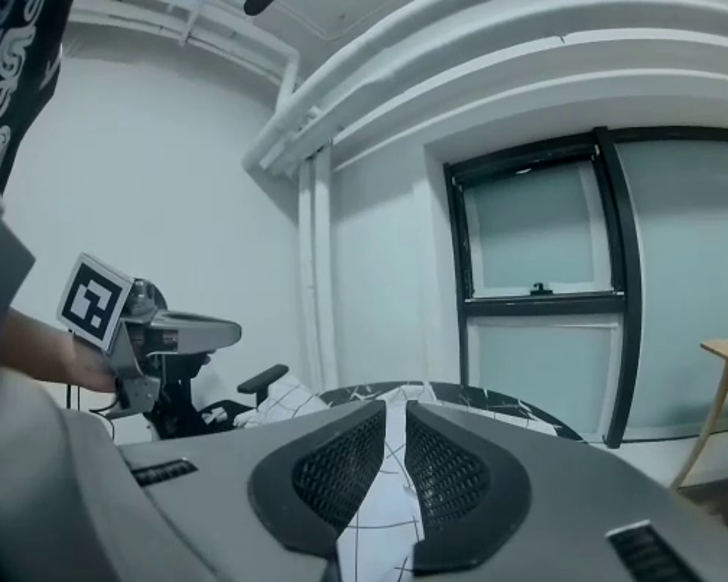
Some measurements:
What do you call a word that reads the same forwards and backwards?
A palindrome
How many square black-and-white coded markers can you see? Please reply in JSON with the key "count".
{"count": 1}
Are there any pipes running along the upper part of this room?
Yes, white pipes run along the top of the room.
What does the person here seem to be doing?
They seem to be using hand-held grippers, perhaps to record demonstrations for a robot.
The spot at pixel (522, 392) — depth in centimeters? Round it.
100 cm
